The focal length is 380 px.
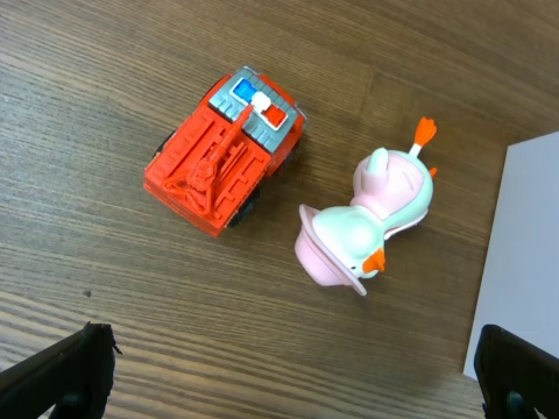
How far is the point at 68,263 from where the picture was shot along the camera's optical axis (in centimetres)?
22.6

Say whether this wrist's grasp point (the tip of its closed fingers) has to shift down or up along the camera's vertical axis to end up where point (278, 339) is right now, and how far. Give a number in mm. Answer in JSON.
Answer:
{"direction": "down", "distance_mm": 52}

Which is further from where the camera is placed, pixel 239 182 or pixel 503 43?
pixel 503 43

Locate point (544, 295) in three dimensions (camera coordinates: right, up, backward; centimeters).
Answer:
(16.8, -5.4, -23.0)

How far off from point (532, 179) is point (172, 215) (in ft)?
0.850

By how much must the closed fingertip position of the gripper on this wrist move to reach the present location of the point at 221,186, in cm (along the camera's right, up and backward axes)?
(-3.1, 4.5, -8.7)

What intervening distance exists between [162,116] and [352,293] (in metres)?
0.175

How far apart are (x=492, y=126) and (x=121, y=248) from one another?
0.298 meters

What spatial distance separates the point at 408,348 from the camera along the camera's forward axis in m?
0.271

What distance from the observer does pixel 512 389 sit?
0.077 metres

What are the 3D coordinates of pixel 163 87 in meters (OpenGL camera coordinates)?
(-0.075, 0.079, -0.249)

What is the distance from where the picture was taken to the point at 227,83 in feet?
0.619

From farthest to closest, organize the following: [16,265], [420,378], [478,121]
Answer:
[478,121], [420,378], [16,265]

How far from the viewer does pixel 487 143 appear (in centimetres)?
30.4

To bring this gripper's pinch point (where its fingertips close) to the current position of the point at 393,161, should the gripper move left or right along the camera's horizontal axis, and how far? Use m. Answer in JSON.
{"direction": "right", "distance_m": 0.066}

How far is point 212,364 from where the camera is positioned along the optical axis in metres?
0.240

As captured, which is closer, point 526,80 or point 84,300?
point 84,300

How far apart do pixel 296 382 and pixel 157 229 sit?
0.135 metres

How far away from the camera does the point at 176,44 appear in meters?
0.253

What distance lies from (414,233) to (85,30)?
26.1 cm

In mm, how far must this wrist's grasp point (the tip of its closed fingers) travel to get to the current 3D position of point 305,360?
172

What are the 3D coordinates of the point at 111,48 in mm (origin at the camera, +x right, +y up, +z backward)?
(-106, 102, -243)

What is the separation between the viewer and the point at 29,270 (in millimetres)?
222

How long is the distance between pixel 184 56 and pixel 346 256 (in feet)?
0.551

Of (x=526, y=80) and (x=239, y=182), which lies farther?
(x=526, y=80)

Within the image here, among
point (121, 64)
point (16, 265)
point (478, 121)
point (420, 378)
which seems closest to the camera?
point (16, 265)

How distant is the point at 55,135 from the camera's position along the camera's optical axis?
9.10 inches
